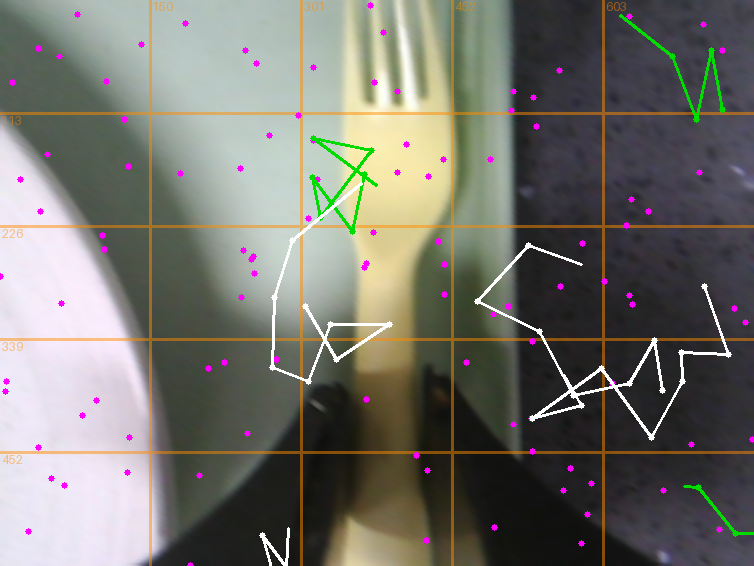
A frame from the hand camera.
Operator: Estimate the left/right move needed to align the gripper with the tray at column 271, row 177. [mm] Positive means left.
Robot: 26
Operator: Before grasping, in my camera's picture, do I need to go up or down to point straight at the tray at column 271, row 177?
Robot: up
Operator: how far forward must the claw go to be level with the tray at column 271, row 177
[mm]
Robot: 32
